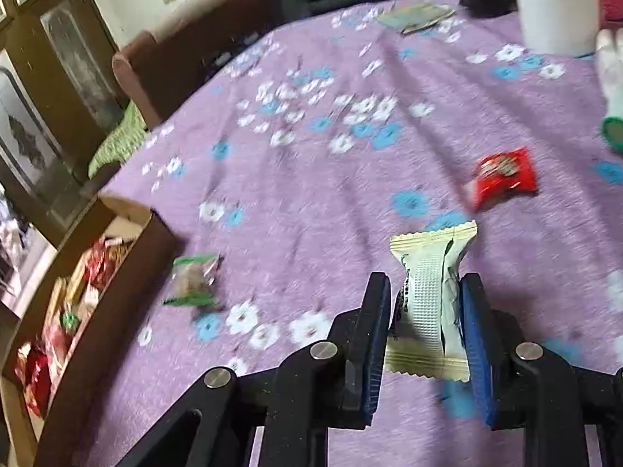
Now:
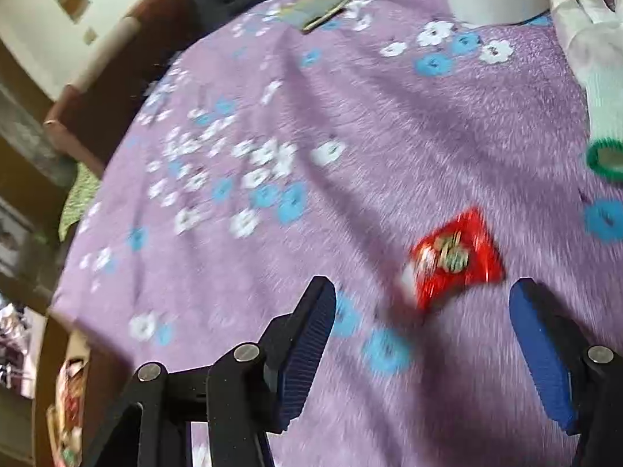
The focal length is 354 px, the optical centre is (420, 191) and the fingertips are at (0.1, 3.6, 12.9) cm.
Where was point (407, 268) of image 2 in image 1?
[471, 181]
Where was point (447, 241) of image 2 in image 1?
[505, 159]
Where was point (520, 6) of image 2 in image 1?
[575, 46]
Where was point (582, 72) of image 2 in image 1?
[608, 89]
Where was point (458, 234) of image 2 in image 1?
[512, 158]
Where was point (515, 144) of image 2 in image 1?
[555, 123]
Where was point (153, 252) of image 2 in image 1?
[236, 162]
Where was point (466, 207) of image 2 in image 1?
[519, 147]
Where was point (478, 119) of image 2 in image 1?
[532, 107]
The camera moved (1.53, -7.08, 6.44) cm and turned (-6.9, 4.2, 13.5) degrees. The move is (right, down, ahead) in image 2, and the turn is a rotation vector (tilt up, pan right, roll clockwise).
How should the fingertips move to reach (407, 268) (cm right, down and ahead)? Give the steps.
Same point in image 1: (471, 181)
Lens distortion: small
Corrected for the turn = (471, 181) rotated by (6.9, -4.2, -13.5) degrees = (437, 130)
Shift in y = 130 - 268 = -138 px
Pixels from centre = 130 - 191 = -61 px
Depth = (focal length * move down - pixels from centre * move ahead) / shift = (354 * (-7.08) - (-61) * 6.44) / (-138) = (-2506.32 - (-392.84)) / (-138) = -2113.48 / (-138) = 15.3 cm
Right of the camera = (x - centre x) * depth / focal length = (407 - 420) * 15.3 / 354 = -0.6 cm
Down from the camera = (y - centre y) * depth / focal length = (268 - 191) * 15.3 / 354 = 3.3 cm
Offset = (right, down, depth) - fingertips = (-0.6, 3.3, 15.3) - (0.1, 3.6, 12.9) = (-0.7, -0.3, 2.4) cm
Would closing now pinch that exact spot? no
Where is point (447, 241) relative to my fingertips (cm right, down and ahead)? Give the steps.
Same point in image 1: (505, 159)
Lens distortion: small
Corrected for the turn = (505, 159) rotated by (6.9, -4.2, -13.5) degrees = (465, 100)
Shift in y = 100 - 241 = -141 px
Pixels from centre = 100 - 191 = -91 px
Depth = (focal length * move down - pixels from centre * move ahead) / shift = (354 * (-7.08) - (-91) * 6.44) / (-141) = (-2506.32 - (-586.04)) / (-141) = -1920.28 / (-141) = 13.6 cm
Right of the camera = (x - centre x) * depth / focal length = (447 - 420) * 13.6 / 354 = 1.0 cm
Down from the camera = (y - centre y) * depth / focal length = (241 - 191) * 13.6 / 354 = 1.9 cm
Offset = (right, down, depth) - fingertips = (1.0, 1.9, 13.6) - (0.1, 3.6, 12.9) = (0.9, -1.7, 0.7) cm
Would closing now pinch that exact spot? maybe
